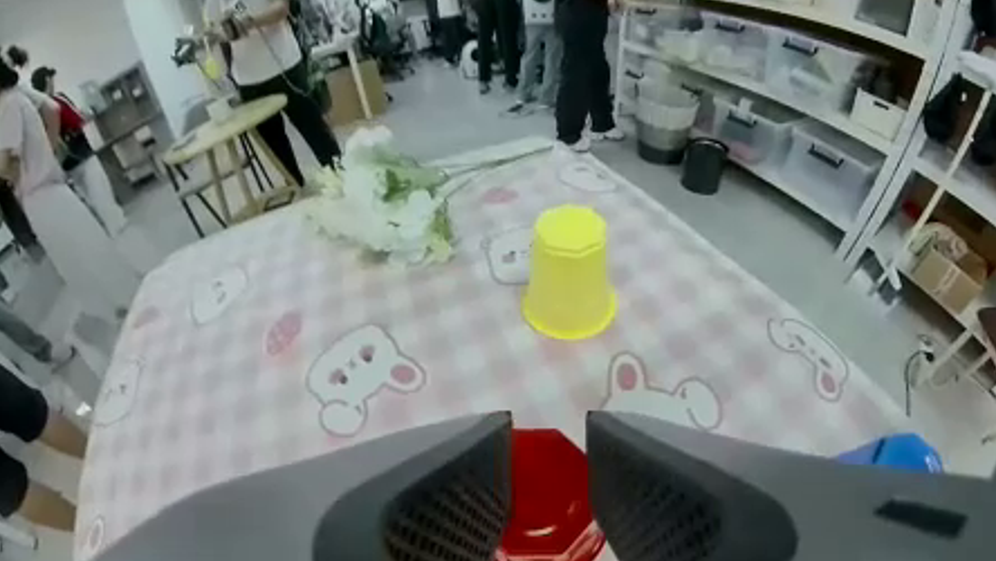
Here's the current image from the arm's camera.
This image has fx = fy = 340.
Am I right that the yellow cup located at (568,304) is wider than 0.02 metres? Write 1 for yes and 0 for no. 1
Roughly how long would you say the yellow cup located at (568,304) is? The length of the yellow cup located at (568,304) is about 0.094 metres.
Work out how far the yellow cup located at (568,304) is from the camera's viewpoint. The yellow cup located at (568,304) lies at roughly 0.225 metres from the camera.
